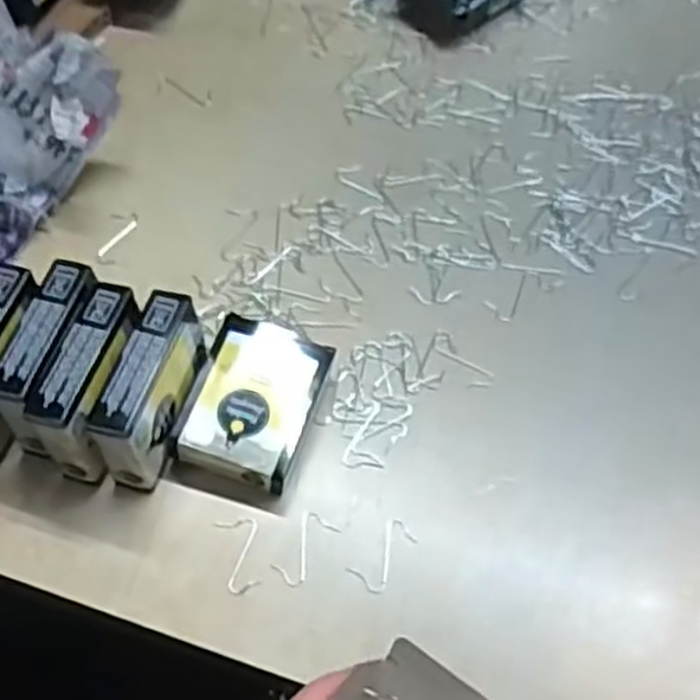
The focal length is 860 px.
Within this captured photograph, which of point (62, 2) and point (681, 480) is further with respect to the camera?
point (62, 2)

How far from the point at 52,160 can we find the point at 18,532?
0.201 m

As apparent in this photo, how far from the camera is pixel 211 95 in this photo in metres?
0.539

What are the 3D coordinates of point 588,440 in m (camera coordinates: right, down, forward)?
(0.113, 0.045, 0.416)

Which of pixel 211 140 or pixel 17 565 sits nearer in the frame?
pixel 17 565

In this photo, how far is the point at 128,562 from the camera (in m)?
0.368

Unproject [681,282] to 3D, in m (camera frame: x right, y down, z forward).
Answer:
(0.171, -0.031, 0.469)

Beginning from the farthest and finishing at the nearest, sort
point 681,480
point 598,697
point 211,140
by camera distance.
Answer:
point 211,140
point 681,480
point 598,697

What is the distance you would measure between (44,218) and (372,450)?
22.0 centimetres

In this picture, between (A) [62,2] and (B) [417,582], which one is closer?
(B) [417,582]

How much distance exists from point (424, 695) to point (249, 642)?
0.301 feet

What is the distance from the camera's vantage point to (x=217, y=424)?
1.261 ft

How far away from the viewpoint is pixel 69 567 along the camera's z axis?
363 mm

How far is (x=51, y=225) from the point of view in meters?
0.473

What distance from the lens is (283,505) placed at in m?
0.388

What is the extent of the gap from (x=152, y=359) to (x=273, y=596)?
11.5 centimetres

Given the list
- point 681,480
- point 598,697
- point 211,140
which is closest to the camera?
point 598,697

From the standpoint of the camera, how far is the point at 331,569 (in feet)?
1.217

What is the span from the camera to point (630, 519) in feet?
1.288

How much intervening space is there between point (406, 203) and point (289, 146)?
0.254 feet

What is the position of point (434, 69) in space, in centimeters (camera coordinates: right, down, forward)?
(4.8, -16.2, 55.3)

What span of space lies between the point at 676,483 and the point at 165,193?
1.018 ft

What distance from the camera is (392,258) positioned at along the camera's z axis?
47.1 centimetres
